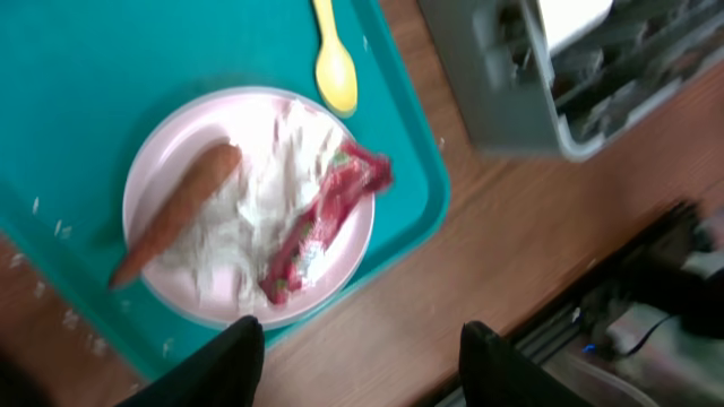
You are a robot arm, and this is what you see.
Prompt: Is a rightward sweep from the image centre the one that risks meeting the teal tray @ [109, 61]?
a. yes
b. no
Response: b. no

Prompt: Once the photo is flipped top to bottom, which side of the frame holds the teal tray @ [109, 61], left or right?
a. left
b. right
Response: a. left

